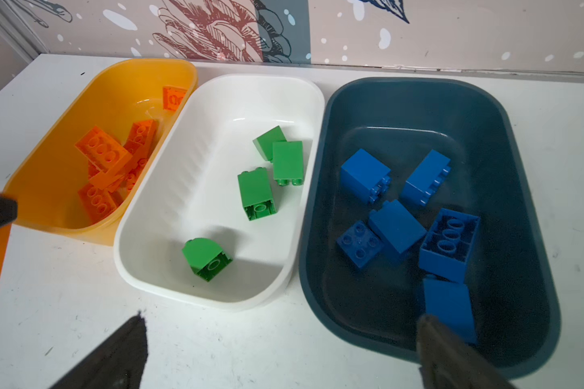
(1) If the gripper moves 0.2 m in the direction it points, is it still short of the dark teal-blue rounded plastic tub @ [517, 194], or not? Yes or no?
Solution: no
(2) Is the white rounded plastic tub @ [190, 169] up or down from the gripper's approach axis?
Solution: down
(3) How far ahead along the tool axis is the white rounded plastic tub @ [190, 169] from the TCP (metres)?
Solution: 0.232 m
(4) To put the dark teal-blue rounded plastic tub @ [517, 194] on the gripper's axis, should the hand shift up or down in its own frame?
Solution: down
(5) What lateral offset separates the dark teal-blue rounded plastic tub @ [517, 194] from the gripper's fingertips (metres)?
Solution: 0.184 m right
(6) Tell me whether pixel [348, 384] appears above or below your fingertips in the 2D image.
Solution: below
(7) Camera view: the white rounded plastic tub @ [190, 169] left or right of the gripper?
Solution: left
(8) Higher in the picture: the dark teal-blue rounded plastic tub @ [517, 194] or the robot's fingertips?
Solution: the dark teal-blue rounded plastic tub @ [517, 194]
